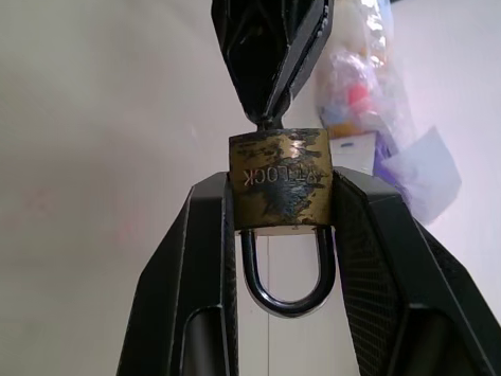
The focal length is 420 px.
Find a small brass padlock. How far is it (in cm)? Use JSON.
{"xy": [278, 190], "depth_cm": 9.1}
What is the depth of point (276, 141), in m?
0.093
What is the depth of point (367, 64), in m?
0.535
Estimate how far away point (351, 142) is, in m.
0.482
